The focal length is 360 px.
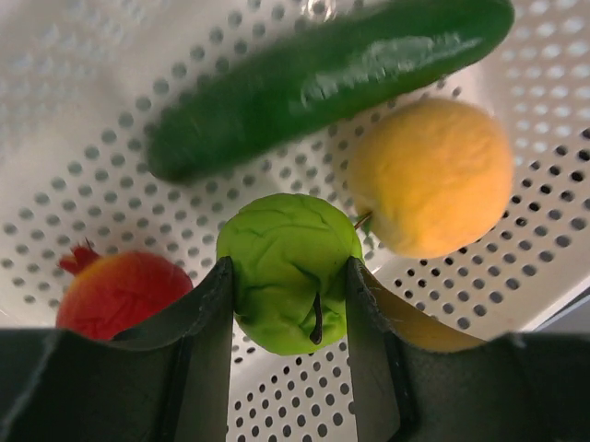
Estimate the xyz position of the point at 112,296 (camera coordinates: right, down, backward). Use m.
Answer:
(-0.081, 0.033, -0.156)

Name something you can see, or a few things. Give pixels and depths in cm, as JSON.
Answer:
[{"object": "red fruit", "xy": [120, 290], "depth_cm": 15.8}, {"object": "green round fruit", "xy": [290, 267], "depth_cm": 12.2}, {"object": "orange fruit", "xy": [433, 175], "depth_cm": 15.7}, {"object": "cucumber", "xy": [323, 78], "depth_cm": 14.1}]

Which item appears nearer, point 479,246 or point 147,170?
point 147,170

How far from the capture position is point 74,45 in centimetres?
15.7

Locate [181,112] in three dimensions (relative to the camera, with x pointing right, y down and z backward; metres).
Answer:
(-0.047, -0.045, -0.147)

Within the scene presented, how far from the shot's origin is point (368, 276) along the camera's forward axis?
0.12 m

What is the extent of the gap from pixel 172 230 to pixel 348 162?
105mm

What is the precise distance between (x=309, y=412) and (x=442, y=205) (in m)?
0.15

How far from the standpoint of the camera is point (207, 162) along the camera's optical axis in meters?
0.15

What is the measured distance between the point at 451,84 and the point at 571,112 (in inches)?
2.43

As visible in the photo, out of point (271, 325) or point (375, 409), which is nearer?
point (375, 409)

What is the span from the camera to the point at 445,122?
16.1 cm

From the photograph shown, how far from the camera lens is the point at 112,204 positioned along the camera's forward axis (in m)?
0.19

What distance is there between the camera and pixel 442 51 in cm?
14.6

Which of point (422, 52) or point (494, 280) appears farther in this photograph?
point (494, 280)

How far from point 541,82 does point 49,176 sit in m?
0.26

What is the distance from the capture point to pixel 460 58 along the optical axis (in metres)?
0.15

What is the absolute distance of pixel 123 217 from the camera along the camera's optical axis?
0.19 metres
